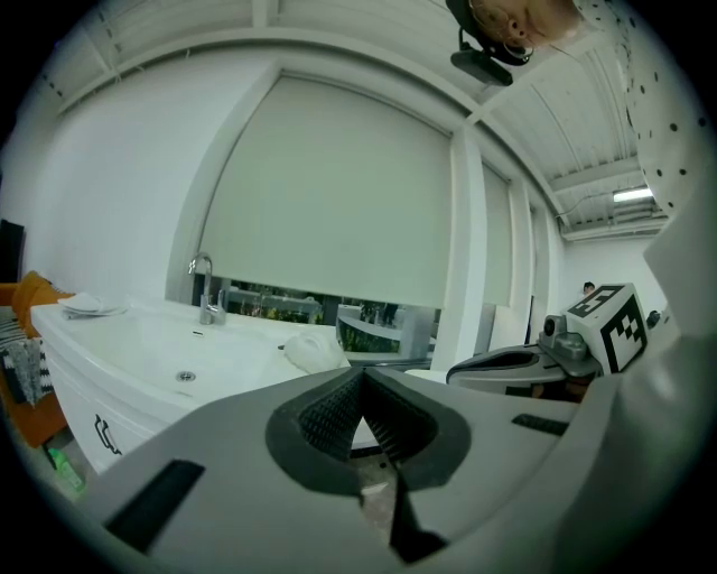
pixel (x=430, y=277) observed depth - 1.06 meters
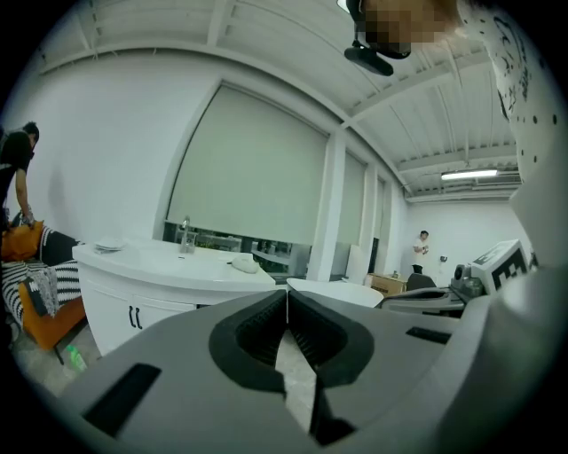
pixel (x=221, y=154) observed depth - 1.06 meters
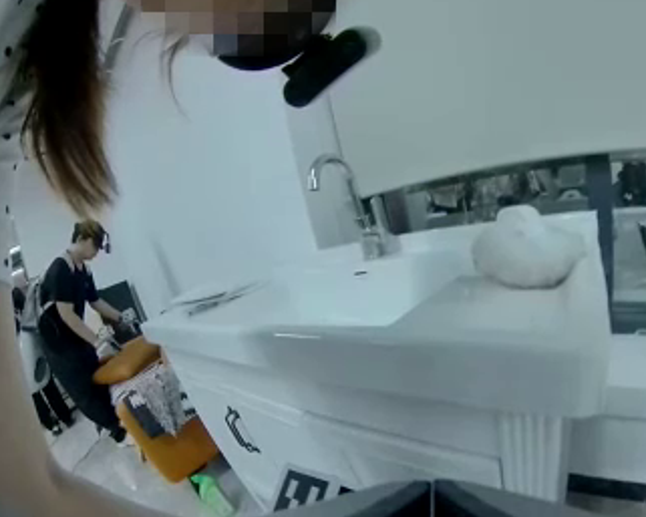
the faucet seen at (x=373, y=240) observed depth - 0.73 meters
